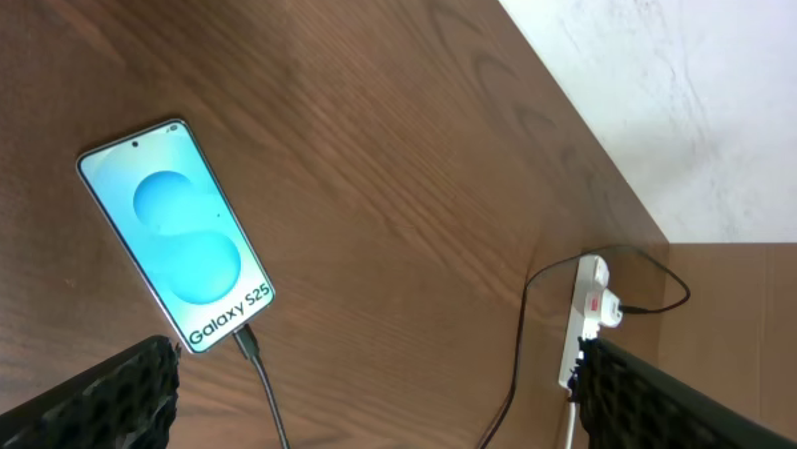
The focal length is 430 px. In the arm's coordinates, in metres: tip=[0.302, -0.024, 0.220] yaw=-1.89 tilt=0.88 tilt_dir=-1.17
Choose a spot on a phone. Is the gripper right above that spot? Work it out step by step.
Phone: pixel (148, 176)
Spot straight below the gripper: (120, 284)
Gap right in the image ≈ 0.010 m
Gap up in the image ≈ 0.066 m
Image right, in the arm's axes = (cos(yaw), sin(yaw)) = (cos(-1.89), sin(-1.89)) = (-0.314, -0.949)
Image up, in the arm's axes = (-sin(yaw), cos(yaw)) = (0.949, -0.314)
Move = gap right × image right + gap up × image up = 0.010 × (-0.314, -0.949) + 0.066 × (0.949, -0.314) = (0.059, -0.030) m
Goal = tip + move = (0.302, -0.024) + (0.059, -0.030) = (0.361, -0.054) m
Length of the move = √(0.059² + (-0.030)²) = 0.066 m
Lined up (within 0.02 m)? 0.066 ≥ 0.02, so no
